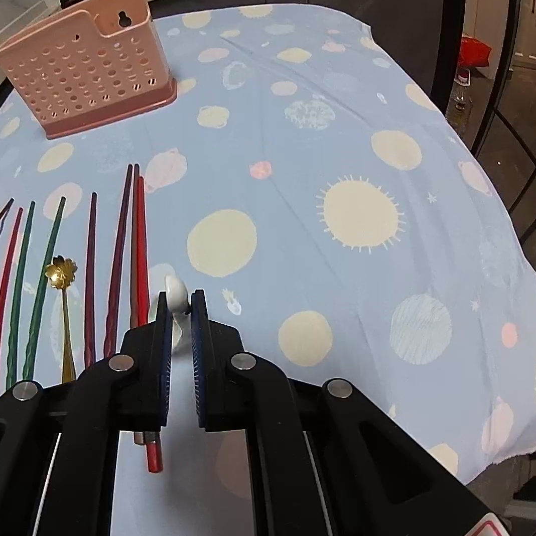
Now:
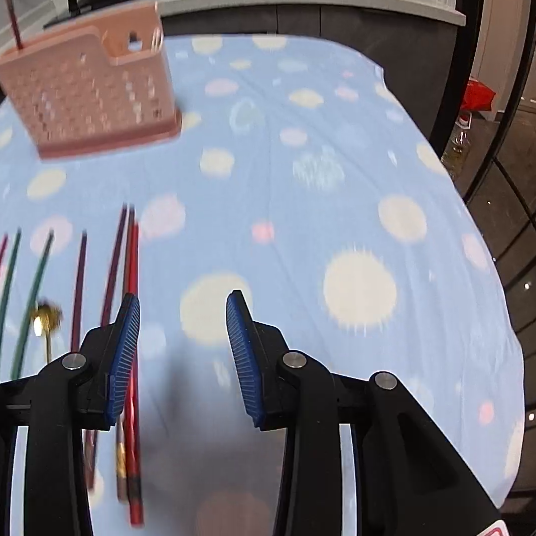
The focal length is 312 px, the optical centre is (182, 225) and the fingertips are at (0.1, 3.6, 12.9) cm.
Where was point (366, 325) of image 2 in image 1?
[370, 246]
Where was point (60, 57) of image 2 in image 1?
[57, 41]
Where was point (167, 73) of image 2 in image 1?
[158, 43]
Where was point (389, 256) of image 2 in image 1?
[386, 183]
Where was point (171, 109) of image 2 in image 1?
[165, 76]
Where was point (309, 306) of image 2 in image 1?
[311, 230]
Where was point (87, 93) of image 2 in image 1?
[85, 71]
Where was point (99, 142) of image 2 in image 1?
[101, 114]
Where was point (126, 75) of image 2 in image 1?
[120, 49]
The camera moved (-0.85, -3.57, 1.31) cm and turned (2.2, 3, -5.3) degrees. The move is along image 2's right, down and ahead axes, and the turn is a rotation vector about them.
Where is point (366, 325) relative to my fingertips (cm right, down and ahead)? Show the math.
Same point in image 1: (370, 246)
Lens distortion: too large to triangulate
Depth ≈ 17.9 cm
Right of the camera ≈ 12.7 cm
Down from the camera ≈ 6.9 cm
Offset = (right, down, depth) - fingertips = (12.7, 6.9, 17.9) - (0.1, 3.6, 12.9) = (12.6, 3.3, 5.0) cm
If I closed now, would that point be between the fingertips? no
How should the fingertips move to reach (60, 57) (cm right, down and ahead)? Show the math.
Same point in image 1: (57, 41)
Lens distortion: too large to triangulate
Depth ≈ 25.0 cm
Right of the camera ≈ -11.6 cm
Down from the camera ≈ -16.1 cm
Offset = (right, down, depth) - fingertips = (-11.6, -16.1, 25.0) - (0.1, 3.6, 12.9) = (-11.7, -19.7, 12.1) cm
If I closed now, would that point be between the fingertips? no
